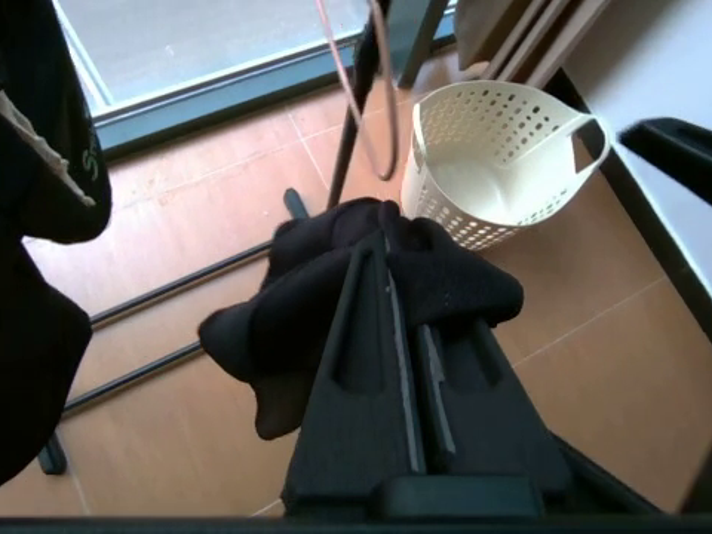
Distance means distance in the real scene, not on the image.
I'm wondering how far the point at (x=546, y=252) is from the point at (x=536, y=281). A straight line from the point at (x=536, y=281) to the point at (x=546, y=252) would be 9.4 cm long.
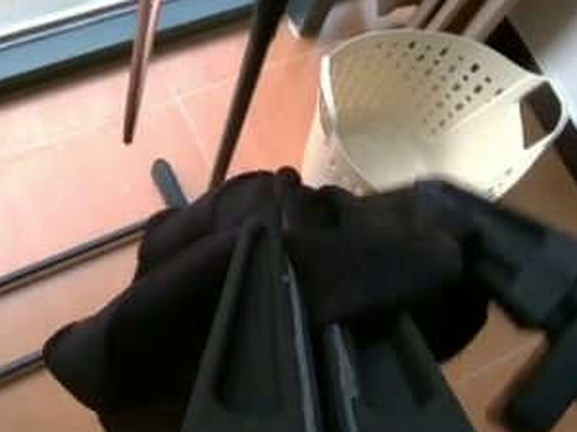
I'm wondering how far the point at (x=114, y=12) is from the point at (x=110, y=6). A straight line from the point at (x=110, y=6) to the point at (x=114, y=12) would be 1.5 cm long.
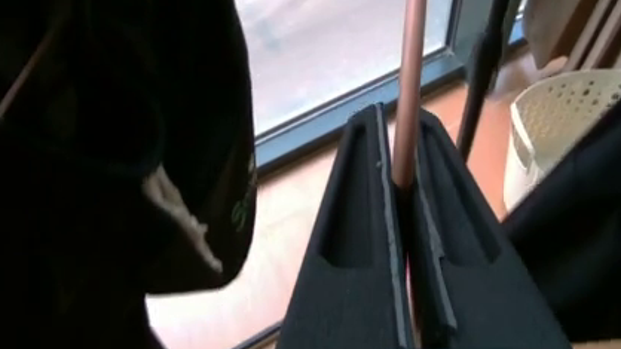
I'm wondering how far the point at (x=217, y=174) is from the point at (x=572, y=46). A straight line from the point at (x=572, y=46) to the point at (x=217, y=174) would be 128.9 cm long.
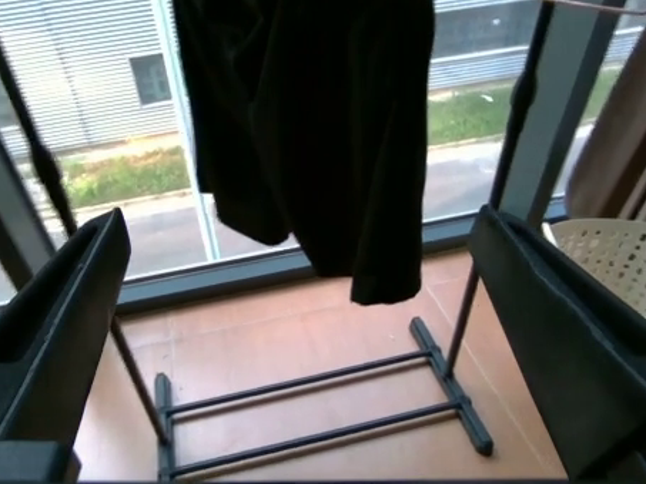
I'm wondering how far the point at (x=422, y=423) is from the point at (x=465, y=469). A straight line from the point at (x=465, y=469) to the point at (x=422, y=423) would be 13.8 cm long.
